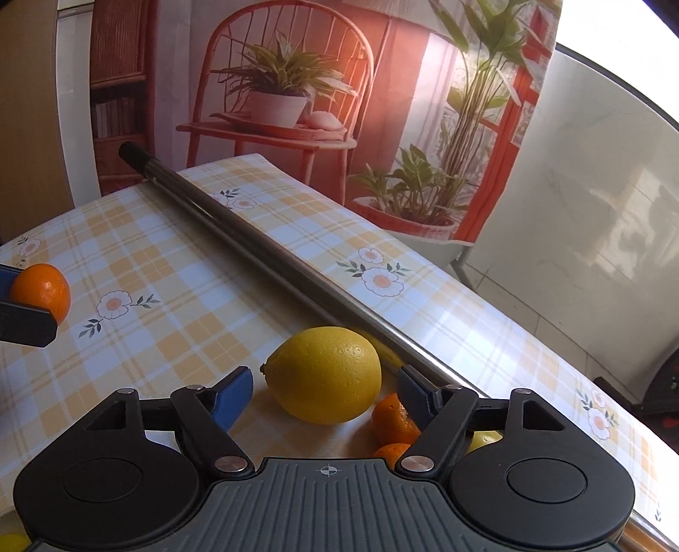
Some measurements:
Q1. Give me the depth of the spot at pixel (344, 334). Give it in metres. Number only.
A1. 0.160

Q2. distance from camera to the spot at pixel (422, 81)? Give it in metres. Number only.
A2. 0.627

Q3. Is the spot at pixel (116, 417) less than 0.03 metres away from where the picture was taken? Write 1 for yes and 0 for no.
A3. 0

